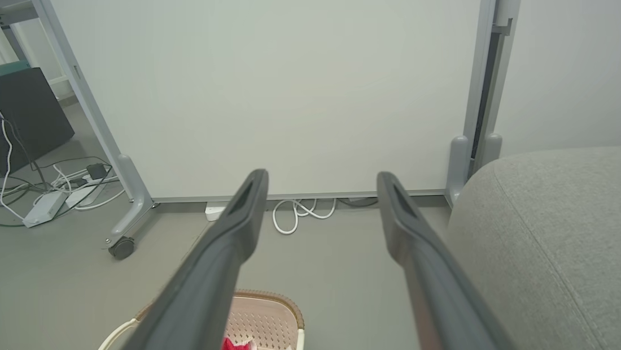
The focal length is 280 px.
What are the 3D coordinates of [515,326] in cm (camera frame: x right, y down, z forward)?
(19.5, 14.5, 25.1)

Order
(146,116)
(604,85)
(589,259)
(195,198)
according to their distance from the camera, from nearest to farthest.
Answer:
(589,259) → (604,85) → (146,116) → (195,198)

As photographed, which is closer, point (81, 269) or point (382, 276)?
point (382, 276)

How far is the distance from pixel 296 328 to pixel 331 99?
480 mm

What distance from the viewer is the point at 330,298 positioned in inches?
24.47

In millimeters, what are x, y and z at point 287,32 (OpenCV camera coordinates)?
(-50, -309, 591)

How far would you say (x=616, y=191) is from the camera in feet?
0.868

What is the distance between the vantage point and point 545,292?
231 mm

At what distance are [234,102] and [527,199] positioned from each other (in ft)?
2.068

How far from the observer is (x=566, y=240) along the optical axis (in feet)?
0.804

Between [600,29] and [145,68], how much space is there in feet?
3.303

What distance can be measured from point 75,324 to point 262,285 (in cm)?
44.8

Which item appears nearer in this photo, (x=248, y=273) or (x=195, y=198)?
(x=248, y=273)

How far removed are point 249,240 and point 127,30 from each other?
777 mm

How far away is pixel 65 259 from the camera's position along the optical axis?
2.808 ft

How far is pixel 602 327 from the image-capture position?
0.605 ft

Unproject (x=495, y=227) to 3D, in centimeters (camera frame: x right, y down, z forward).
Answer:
(22.3, 6.4, 32.0)

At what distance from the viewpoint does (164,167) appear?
2.793 ft

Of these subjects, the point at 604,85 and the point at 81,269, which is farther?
the point at 81,269

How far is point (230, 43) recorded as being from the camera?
0.622 m

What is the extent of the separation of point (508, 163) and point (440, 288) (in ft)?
1.349

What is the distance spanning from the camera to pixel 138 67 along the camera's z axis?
687mm

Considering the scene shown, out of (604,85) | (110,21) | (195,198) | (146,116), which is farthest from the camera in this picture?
(195,198)
